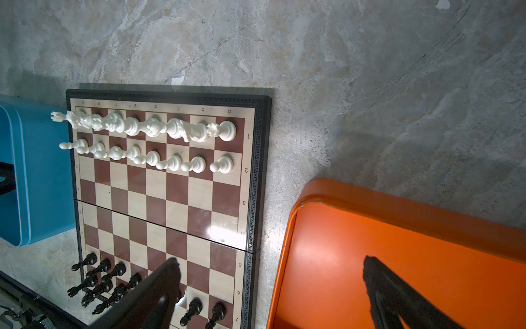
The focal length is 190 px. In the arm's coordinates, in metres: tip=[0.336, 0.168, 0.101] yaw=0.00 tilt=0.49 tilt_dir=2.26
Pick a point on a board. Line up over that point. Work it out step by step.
Board: pixel (152, 215)
Spot straight below the gripper: (284, 234)
Gap right in the image: about -0.175 m
Gap up in the image: about -0.022 m (as if seen from straight overhead; perspective puts the point's pixel above the landing spot)
Image right, in the arm's axes = (cos(yaw), sin(yaw)) = (cos(0.00), sin(0.00)) = (1.000, 0.000)
Image up, in the arm's axes = (-sin(yaw), cos(yaw)) = (0.000, 1.000)
Move = gap right * image right + gap up * image up = -0.175 * (1.000, 0.000) + (-0.022) * (0.000, 1.000) = (-0.175, -0.022) m
Goal = tip + move = (0.336, 0.168) + (-0.175, -0.022) = (0.161, 0.146) m
Length of the move = sqrt((-0.175)^2 + (-0.022)^2) = 0.176 m
Lined up before moving (within 0.02 m)? 0.176 >= 0.02, so no
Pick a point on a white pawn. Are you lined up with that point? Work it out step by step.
White pawn: pixel (223, 165)
Spot straight below the gripper: (284, 234)
Gap right in the image: about -0.066 m
Gap up in the image: about 0.040 m
Image right, in the arm's axes = (cos(yaw), sin(yaw)) = (cos(0.00), sin(0.00)) = (1.000, 0.000)
Image up, in the arm's axes = (-sin(yaw), cos(yaw)) = (0.000, 1.000)
Move = gap right * image right + gap up * image up = -0.066 * (1.000, 0.000) + 0.040 * (0.000, 1.000) = (-0.066, 0.040) m
Goal = tip + move = (0.336, 0.168) + (-0.066, 0.040) = (0.270, 0.208) m
Length of the move = sqrt((-0.066)^2 + 0.040^2) = 0.077 m
Lined up (within 0.02 m)? 0.077 >= 0.02, so no
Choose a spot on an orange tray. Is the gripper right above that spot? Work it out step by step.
Orange tray: pixel (457, 255)
Spot straight below the gripper: (284, 234)
Gap right in the image: about 0.125 m
Gap up in the image: about -0.023 m
Image right, in the arm's axes = (cos(yaw), sin(yaw)) = (cos(0.00), sin(0.00)) = (1.000, 0.000)
Image up, in the arm's axes = (-sin(yaw), cos(yaw)) = (0.000, 1.000)
Move = gap right * image right + gap up * image up = 0.125 * (1.000, 0.000) + (-0.023) * (0.000, 1.000) = (0.125, -0.023) m
Goal = tip + move = (0.336, 0.168) + (0.125, -0.023) = (0.461, 0.145) m
Length of the move = sqrt(0.125^2 + (-0.023)^2) = 0.127 m
Lined up (within 0.02 m)? 0.127 >= 0.02, so no
